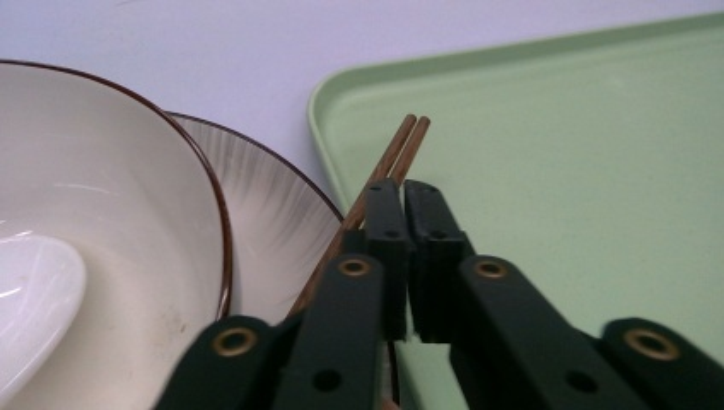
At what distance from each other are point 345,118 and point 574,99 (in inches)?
5.16

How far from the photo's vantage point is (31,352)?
0.10 metres

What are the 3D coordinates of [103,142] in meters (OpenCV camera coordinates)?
(-0.072, -0.017, 0.102)

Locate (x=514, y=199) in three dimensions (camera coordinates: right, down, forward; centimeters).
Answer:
(6.9, -0.3, 16.7)

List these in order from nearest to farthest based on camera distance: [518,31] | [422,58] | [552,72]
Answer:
[422,58]
[552,72]
[518,31]

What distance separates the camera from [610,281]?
0.492ft

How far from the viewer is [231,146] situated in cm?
13.4

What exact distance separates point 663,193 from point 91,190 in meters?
0.24

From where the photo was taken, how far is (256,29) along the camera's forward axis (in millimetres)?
217

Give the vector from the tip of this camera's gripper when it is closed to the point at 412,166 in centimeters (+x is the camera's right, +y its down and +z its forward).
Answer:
(1.3, -2.0, 6.0)

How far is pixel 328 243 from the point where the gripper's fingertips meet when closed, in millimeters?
23

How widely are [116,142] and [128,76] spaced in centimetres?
11.1

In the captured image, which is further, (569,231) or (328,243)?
(569,231)

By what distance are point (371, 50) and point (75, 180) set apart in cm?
16.3

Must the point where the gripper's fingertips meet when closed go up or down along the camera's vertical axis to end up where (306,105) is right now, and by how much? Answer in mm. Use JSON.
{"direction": "up", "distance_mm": 48}

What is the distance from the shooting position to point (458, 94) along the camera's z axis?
7.87 inches

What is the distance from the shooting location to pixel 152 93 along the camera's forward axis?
18.2 cm

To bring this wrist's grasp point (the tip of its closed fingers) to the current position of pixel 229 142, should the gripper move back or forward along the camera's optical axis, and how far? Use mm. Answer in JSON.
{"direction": "forward", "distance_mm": 22}

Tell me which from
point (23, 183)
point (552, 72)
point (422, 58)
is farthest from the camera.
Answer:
point (552, 72)

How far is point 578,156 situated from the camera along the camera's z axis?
18.5 cm

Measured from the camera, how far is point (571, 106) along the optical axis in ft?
0.67

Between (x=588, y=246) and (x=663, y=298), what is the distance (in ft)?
0.11

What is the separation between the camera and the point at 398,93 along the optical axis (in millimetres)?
196

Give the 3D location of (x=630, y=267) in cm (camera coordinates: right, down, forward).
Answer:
(11.3, 2.6, 15.4)

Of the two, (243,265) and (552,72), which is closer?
(243,265)

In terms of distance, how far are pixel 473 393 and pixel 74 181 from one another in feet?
0.39
